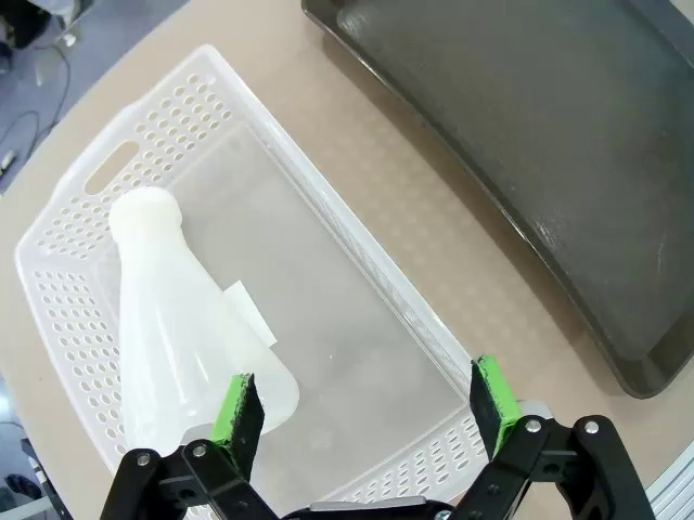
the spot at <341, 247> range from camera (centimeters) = 25.4
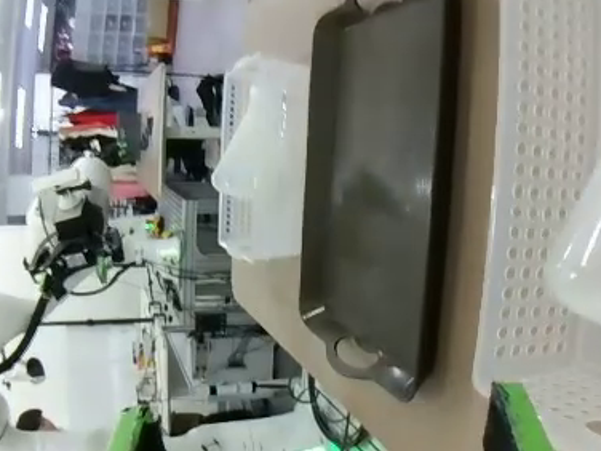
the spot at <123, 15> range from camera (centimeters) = 622.8
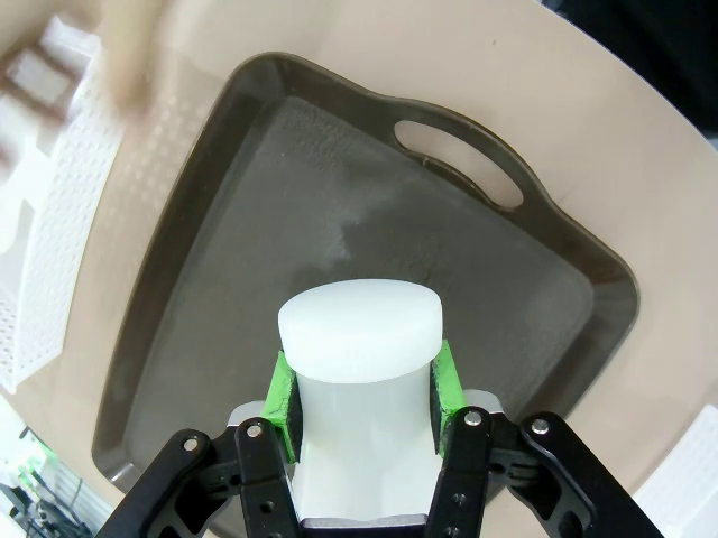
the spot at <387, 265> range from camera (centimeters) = 24.3
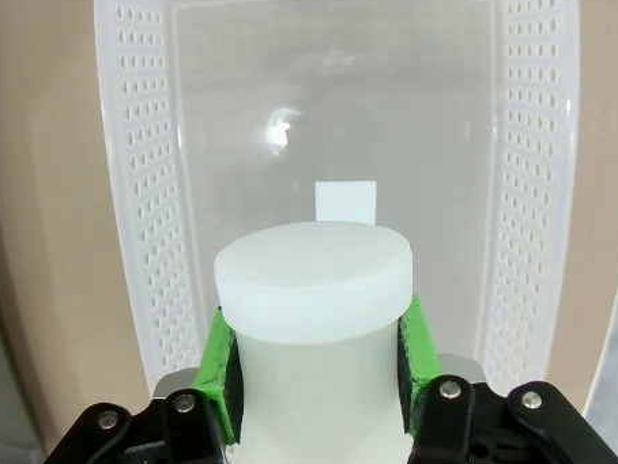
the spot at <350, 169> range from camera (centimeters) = 28.0
